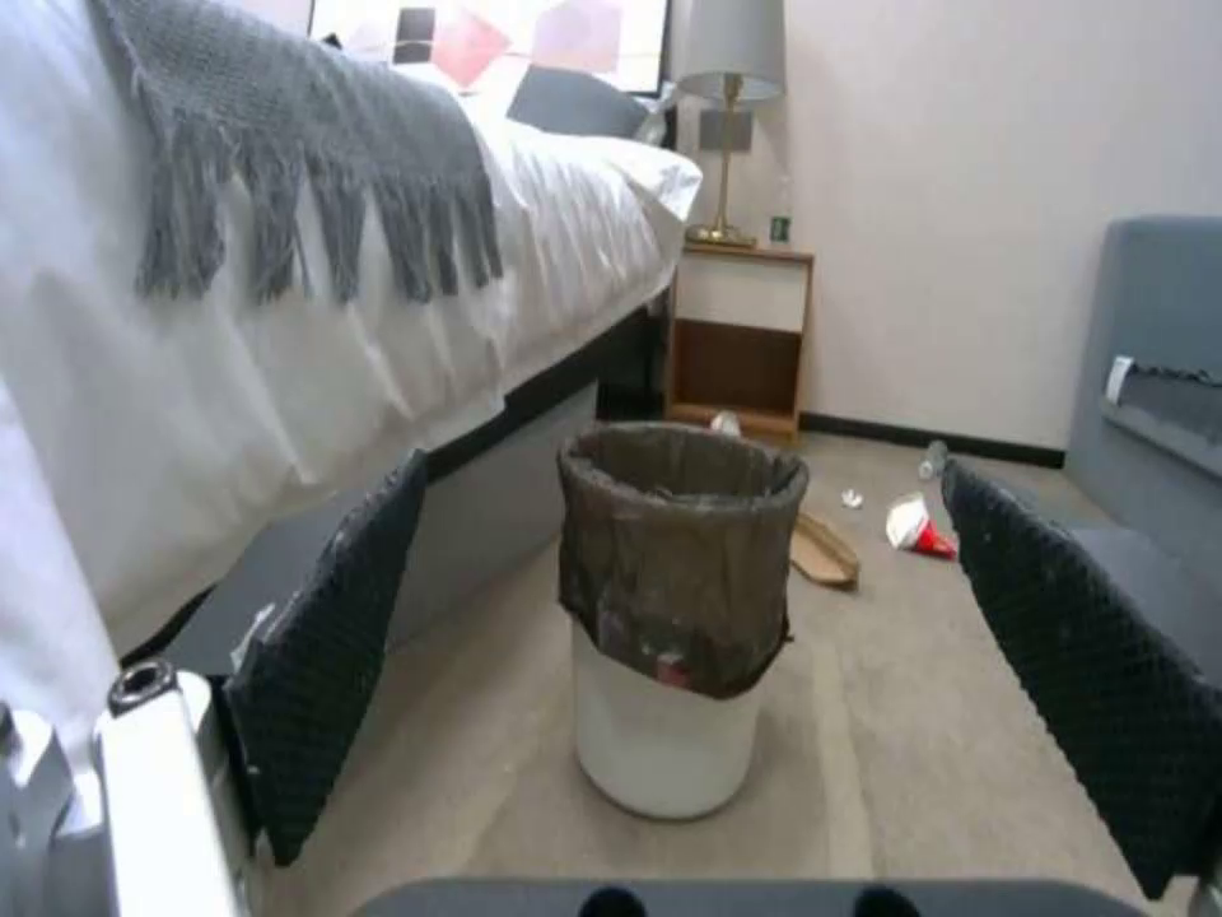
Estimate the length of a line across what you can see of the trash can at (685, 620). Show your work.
Actual size ≈ 21.0 cm
Edges: (573, 620), (787, 620)
Size in pixels = 787 − 573 = 214 px
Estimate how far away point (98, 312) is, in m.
0.326
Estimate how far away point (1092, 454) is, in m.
1.632
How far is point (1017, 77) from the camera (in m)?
1.653
